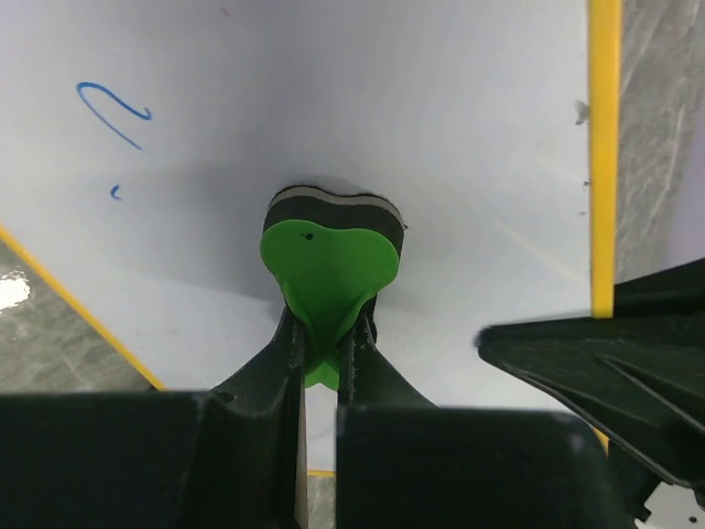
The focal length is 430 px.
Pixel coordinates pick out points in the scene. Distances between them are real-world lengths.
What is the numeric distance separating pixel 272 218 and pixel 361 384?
5.0 cm

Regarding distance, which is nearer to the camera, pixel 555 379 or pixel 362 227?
pixel 362 227

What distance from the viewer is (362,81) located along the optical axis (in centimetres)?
9.9

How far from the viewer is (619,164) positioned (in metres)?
0.426

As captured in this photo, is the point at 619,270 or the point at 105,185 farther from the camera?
the point at 619,270

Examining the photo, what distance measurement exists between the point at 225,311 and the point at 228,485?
0.134m

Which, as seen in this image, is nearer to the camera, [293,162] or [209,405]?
[209,405]

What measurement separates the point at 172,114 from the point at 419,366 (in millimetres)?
122

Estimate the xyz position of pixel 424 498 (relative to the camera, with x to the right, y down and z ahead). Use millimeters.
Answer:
(5, 16, 29)

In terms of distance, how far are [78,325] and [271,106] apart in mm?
173

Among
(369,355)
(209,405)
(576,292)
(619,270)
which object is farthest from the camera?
(619,270)

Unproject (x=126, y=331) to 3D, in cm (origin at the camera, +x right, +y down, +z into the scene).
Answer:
(-10.2, 2.9, 19.5)

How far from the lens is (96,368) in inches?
8.92

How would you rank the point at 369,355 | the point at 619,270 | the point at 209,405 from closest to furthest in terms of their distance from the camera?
the point at 209,405
the point at 369,355
the point at 619,270

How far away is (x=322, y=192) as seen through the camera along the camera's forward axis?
4.64 inches

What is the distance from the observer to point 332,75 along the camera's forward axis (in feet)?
0.325

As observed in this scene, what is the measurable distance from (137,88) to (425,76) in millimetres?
74

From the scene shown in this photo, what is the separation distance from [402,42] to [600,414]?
135 millimetres

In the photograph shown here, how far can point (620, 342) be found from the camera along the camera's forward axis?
0.124 m

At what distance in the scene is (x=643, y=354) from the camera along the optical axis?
0.124m

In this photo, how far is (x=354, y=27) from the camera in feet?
0.299

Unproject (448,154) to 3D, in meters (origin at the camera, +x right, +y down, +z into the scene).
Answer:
(0.024, -0.028, 0.106)

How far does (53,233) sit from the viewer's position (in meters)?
0.158
